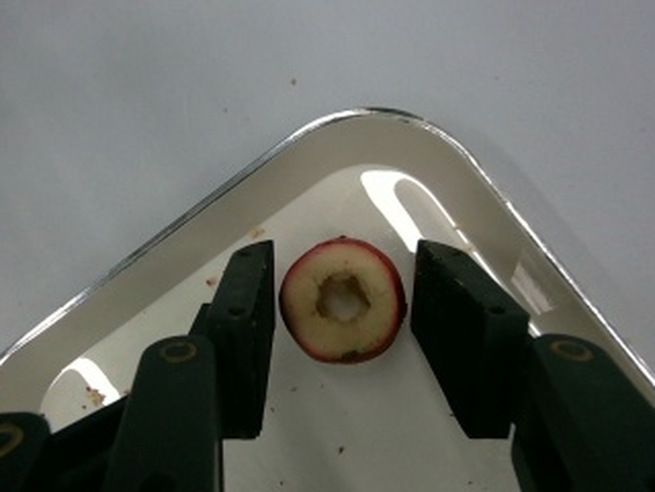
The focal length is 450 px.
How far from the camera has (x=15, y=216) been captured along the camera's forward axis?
0.136 metres

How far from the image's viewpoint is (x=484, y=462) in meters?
0.111

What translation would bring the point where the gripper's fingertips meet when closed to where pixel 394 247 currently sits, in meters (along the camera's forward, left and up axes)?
(0.006, -0.014, 0.006)

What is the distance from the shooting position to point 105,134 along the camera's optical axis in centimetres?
13.5

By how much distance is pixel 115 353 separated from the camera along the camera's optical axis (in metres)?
0.124

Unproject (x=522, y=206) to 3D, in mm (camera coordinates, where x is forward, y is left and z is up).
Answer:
(119, -51, 10)

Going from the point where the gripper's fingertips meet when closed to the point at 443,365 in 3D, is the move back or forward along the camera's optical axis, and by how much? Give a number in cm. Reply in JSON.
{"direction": "back", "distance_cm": 2.9}

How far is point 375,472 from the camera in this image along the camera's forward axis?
0.371 feet

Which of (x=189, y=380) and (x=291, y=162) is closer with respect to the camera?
(x=189, y=380)

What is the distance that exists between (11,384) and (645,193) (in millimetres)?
174

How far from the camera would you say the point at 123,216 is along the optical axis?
13.1 centimetres

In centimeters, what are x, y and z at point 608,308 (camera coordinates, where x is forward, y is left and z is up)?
(11.4, -7.0, -1.6)

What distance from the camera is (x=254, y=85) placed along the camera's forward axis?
0.132m

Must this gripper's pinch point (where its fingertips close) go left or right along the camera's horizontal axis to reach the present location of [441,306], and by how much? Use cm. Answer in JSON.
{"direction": "right", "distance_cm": 1.8}

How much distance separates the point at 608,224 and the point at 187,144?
0.118 metres

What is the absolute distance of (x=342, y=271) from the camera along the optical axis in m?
0.102

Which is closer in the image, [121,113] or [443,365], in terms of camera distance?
[443,365]

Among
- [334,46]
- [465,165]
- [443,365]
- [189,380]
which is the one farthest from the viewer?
[334,46]

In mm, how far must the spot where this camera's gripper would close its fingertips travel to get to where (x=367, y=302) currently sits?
14

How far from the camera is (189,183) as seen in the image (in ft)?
0.428

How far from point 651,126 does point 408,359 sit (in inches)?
3.43

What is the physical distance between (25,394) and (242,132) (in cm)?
9.6

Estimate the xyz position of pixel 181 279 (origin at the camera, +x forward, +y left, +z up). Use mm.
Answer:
(124, 42, -10)

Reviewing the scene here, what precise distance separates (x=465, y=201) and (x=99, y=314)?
10.0cm

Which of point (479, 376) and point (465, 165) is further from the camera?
point (465, 165)

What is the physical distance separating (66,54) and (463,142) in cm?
12.8

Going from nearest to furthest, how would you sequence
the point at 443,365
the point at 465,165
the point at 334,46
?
the point at 443,365
the point at 465,165
the point at 334,46
